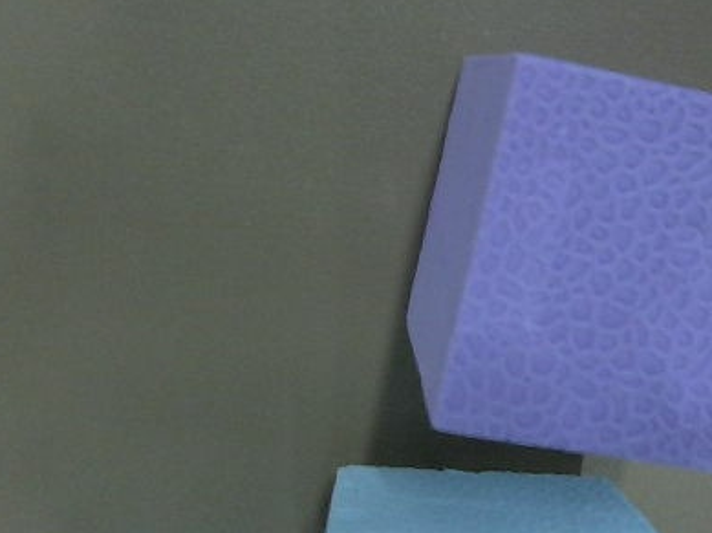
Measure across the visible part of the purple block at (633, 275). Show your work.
True size ≈ 5.9 cm
Endpoints: (595, 452), (674, 87)
Size in pixels = sqrt((674 - 595)^2 + (452 - 87)^2) = 373 px
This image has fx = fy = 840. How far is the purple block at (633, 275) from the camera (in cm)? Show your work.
Distance = focal length * true size / size in pixels = 840 * 5.9 / 373 = 13.3 cm
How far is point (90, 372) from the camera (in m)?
0.187
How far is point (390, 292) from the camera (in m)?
0.190
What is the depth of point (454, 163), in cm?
16.5
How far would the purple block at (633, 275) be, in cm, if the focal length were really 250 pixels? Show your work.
Distance = focal length * true size / size in pixels = 250 * 5.9 / 373 = 4.0 cm
